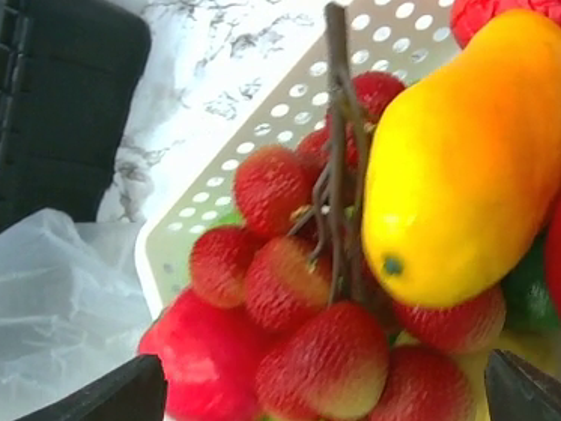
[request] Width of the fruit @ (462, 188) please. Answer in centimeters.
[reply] Approximately 5.6 centimeters.
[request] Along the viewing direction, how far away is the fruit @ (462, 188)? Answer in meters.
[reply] Approximately 0.156 meters.
